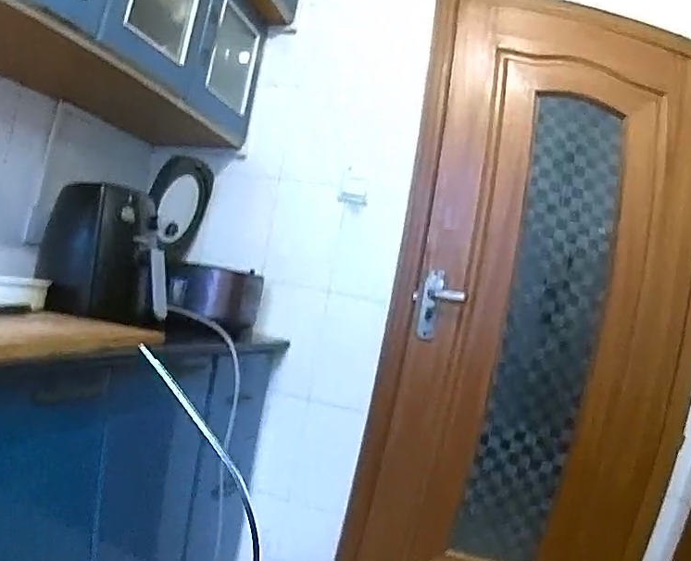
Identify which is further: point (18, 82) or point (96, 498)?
point (18, 82)

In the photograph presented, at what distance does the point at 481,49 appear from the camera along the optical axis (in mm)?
1523

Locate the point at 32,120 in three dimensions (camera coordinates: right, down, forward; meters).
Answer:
(-0.697, -0.419, 1.172)

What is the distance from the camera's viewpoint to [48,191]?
1.268 m

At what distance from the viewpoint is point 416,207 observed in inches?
59.87

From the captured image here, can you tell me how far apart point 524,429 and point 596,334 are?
12.57 inches

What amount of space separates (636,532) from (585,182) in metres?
0.946

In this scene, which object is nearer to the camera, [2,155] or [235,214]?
[2,155]

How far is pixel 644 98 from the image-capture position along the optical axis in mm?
1433

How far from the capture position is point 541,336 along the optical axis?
1.438 metres

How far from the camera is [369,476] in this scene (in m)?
1.472

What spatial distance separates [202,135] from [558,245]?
98.5 cm

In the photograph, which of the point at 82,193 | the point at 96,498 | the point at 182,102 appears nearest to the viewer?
the point at 96,498

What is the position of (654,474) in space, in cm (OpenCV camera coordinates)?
(86.1, 45.9, 133.5)

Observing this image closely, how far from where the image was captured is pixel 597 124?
1.455 metres

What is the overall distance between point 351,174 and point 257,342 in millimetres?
544

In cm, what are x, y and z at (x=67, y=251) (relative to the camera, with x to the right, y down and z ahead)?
(-55.3, -8.2, 106.7)

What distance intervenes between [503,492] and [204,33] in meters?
1.391

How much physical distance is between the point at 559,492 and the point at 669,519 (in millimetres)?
344

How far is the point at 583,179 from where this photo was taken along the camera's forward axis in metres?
1.454

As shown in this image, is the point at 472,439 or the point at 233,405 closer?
the point at 233,405

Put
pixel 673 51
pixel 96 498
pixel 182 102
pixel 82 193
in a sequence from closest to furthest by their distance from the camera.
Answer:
1. pixel 96 498
2. pixel 82 193
3. pixel 182 102
4. pixel 673 51

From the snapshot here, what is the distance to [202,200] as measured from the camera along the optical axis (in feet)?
5.239
